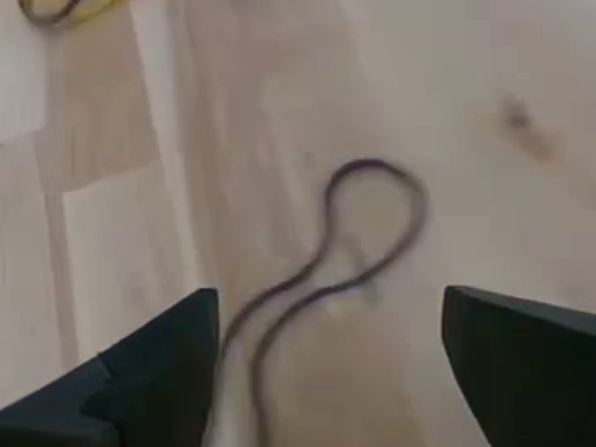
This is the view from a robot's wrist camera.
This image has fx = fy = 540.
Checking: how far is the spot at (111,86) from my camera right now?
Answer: ~0.227 meters
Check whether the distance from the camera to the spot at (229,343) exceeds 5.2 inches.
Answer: yes
